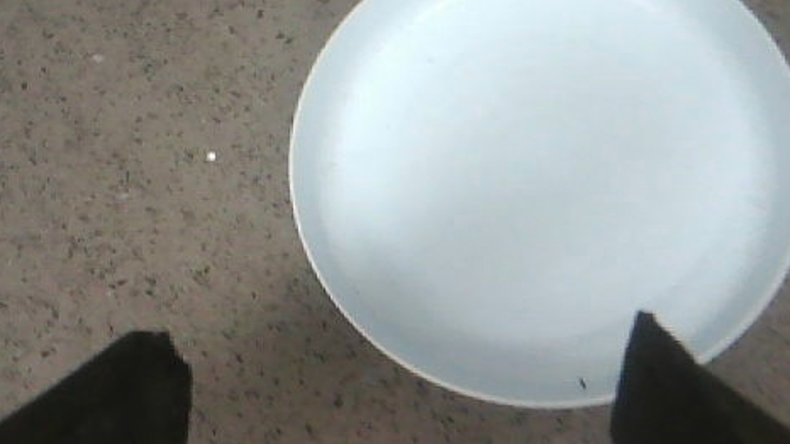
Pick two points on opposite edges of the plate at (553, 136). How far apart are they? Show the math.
Physical span ≈ 18.3 cm
Opposite edges: (311, 262), (787, 67)
Span in the image = √((787 - 311)² + (262 - 67)²) = 514 px
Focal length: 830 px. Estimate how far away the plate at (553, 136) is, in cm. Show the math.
Depth = focal length · physical span / span in the image = 830 · 18.3 / 514 = 29.6 cm
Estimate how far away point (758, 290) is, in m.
0.28
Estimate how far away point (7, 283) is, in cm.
32.3
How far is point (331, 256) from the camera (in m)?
0.30
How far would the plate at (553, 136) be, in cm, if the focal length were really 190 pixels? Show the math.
Depth = focal length · physical span / span in the image = 190 · 18.3 / 514 = 6.8 cm
